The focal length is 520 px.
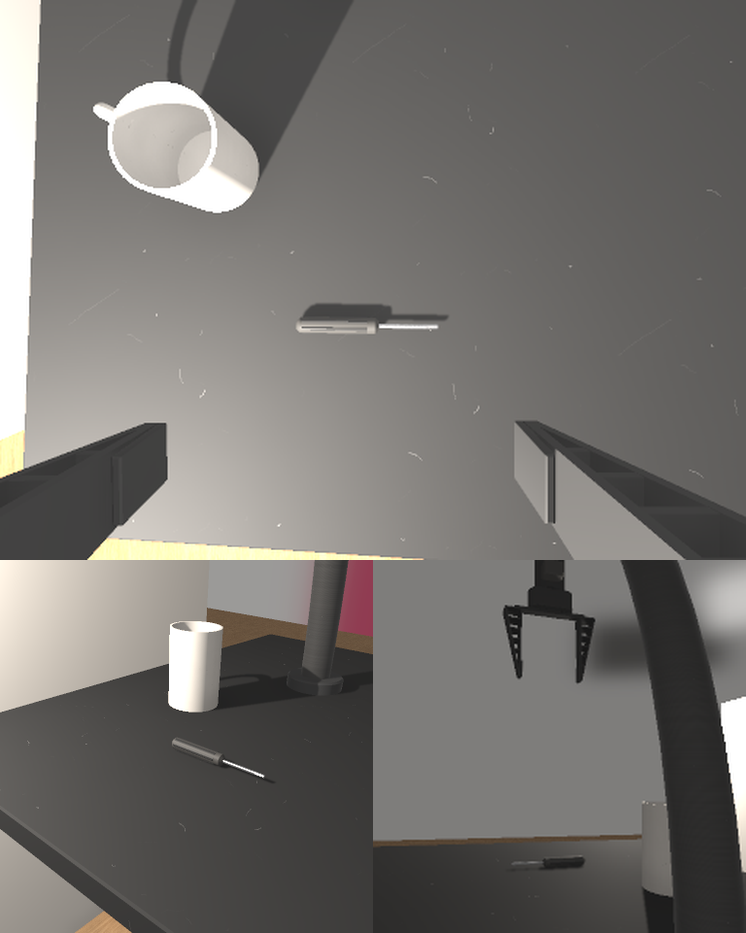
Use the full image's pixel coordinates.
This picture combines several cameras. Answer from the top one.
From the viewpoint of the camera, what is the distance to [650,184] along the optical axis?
44.6 centimetres

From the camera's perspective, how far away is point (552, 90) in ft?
1.466

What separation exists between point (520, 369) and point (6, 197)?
2.318 ft

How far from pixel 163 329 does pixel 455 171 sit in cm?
29.1

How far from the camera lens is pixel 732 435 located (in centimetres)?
44.8

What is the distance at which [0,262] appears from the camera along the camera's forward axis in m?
0.708

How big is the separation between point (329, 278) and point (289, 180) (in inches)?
3.67

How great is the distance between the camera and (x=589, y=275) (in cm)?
44.9

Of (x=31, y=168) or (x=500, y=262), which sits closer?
(x=500, y=262)

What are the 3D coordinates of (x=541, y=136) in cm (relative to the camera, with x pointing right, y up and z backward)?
(14.4, 12.3, -44.8)

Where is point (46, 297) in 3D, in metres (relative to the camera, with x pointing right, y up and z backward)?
(-0.289, -0.016, -0.463)

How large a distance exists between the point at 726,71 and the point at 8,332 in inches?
35.19

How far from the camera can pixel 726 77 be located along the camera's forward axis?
1.451 ft

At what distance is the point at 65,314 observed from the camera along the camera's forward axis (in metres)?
0.463

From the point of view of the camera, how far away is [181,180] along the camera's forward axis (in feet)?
1.489

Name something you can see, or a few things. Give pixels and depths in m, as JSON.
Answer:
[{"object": "screwdriver", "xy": [348, 326], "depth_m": 0.442}, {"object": "mug", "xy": [178, 148], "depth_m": 0.444}]

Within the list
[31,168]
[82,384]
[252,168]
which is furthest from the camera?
[31,168]

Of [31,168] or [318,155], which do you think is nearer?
[318,155]
